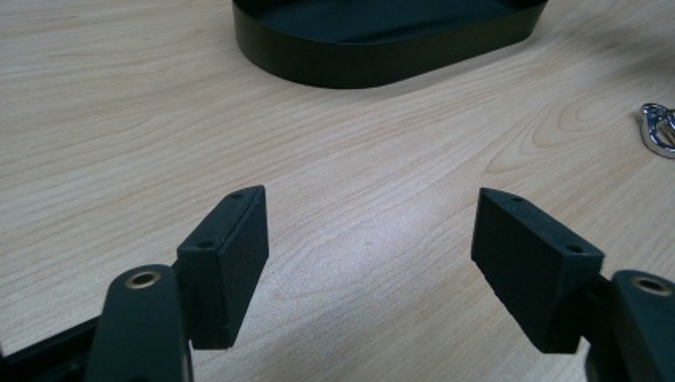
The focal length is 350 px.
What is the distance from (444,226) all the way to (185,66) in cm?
19.5

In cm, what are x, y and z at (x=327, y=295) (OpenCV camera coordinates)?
(-0.4, 4.0, 13.3)

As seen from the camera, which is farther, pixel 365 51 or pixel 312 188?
pixel 365 51

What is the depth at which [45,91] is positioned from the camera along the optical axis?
0.660 ft

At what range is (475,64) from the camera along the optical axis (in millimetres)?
265

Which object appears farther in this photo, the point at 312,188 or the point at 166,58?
the point at 166,58

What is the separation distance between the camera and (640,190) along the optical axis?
0.19 meters

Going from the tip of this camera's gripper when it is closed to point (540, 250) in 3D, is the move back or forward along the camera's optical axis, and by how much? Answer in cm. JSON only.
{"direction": "back", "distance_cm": 4.0}

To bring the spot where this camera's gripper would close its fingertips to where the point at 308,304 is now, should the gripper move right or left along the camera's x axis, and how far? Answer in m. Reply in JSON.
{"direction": "left", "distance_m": 0.021}

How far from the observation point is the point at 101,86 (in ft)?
0.68

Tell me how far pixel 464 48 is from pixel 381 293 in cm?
20.6

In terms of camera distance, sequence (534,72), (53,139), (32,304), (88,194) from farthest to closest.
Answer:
(534,72)
(53,139)
(88,194)
(32,304)

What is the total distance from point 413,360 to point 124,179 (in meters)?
0.15

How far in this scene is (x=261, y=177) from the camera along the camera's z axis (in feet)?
0.56

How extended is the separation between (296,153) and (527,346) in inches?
5.23

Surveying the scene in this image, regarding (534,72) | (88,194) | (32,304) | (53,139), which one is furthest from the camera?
(534,72)

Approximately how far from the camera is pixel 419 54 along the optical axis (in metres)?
0.23

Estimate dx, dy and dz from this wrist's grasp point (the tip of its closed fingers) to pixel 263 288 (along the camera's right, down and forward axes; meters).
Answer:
(-0.038, 0.030, 0.020)

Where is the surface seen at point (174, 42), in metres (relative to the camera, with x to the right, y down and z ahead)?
(-0.119, -0.109, 0.250)

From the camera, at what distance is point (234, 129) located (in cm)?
19.2

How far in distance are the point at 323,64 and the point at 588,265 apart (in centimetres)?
18.4

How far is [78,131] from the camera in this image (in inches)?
7.15

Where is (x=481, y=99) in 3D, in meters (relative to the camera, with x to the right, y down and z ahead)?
(0.097, -0.062, 0.233)

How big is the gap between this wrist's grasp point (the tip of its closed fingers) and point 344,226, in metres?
0.04

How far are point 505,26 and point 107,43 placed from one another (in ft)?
0.97

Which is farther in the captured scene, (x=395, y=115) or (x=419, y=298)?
(x=395, y=115)

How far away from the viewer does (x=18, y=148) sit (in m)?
0.17
